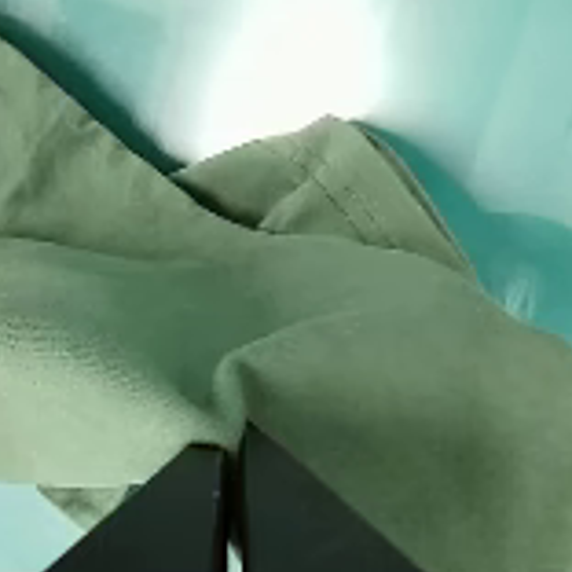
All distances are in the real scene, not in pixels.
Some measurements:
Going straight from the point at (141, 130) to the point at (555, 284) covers 171 mm.
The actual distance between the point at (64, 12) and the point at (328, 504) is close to 282 mm.
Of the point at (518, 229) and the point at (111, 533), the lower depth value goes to the point at (111, 533).
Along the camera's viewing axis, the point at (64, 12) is 346 mm out.
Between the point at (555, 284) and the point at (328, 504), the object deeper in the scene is the point at (555, 284).
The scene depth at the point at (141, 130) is 347 mm.
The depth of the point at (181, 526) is 116 mm.
